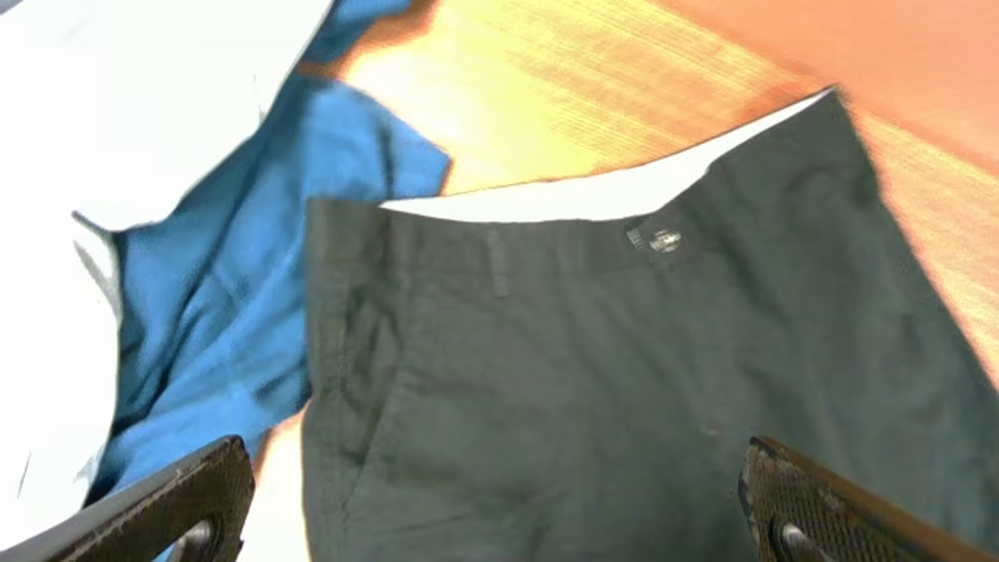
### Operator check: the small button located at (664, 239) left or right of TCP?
right

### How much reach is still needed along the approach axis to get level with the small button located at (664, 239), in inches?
10.8 inches

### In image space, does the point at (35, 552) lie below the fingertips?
yes

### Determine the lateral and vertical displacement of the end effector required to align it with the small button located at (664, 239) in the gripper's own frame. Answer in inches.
right by 4.7 inches, down by 2.4 inches

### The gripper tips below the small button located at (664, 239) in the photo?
yes

